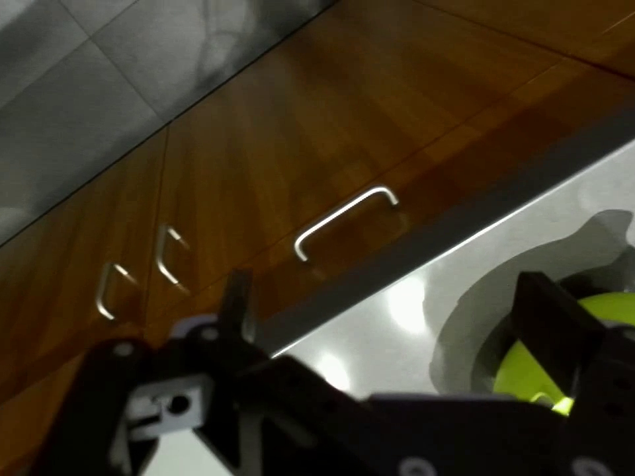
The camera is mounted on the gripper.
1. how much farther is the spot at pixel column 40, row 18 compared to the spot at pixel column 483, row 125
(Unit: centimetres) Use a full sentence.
In this image, the spot at pixel column 40, row 18 is behind the spot at pixel column 483, row 125 by roughly 59.2 cm.
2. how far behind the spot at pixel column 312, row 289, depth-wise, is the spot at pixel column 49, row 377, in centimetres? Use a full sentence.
The range offset of the spot at pixel column 49, row 377 beyond the spot at pixel column 312, row 289 is 14.9 cm.
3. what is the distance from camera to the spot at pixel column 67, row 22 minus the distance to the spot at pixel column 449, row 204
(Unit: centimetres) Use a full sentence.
In this image, the spot at pixel column 67, row 22 is behind the spot at pixel column 449, row 204 by roughly 65.6 cm.
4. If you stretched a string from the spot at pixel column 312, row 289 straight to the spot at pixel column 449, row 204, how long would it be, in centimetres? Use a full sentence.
The distance from the spot at pixel column 312, row 289 to the spot at pixel column 449, row 204 is 13.9 cm.
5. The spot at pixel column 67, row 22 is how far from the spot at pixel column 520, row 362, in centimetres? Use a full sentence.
The segment joining the spot at pixel column 520, row 362 and the spot at pixel column 67, row 22 has a length of 115.9 cm.
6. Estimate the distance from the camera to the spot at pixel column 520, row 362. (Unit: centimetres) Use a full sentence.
The depth of the spot at pixel column 520, row 362 is 37.4 cm.
